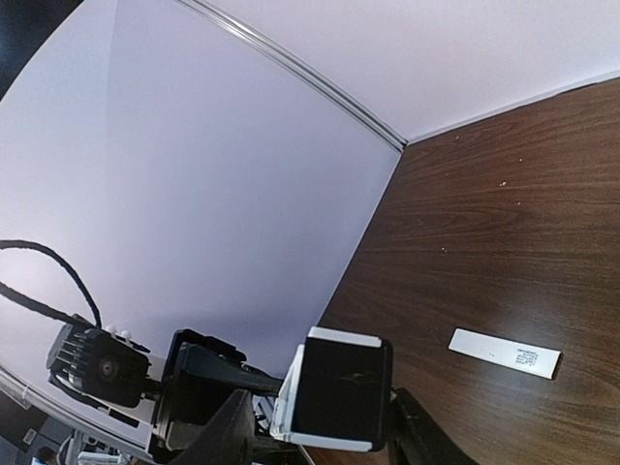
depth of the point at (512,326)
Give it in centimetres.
That's 31.5 cm.

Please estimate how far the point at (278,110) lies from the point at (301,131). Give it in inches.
I'd say 3.0 in.

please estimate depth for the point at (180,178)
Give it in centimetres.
Somewhere near 66.6 cm.

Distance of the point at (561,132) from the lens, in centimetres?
Looks like 37.3 cm.

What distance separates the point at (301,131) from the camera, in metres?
0.770 m, roughly.

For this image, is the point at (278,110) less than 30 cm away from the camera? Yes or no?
no

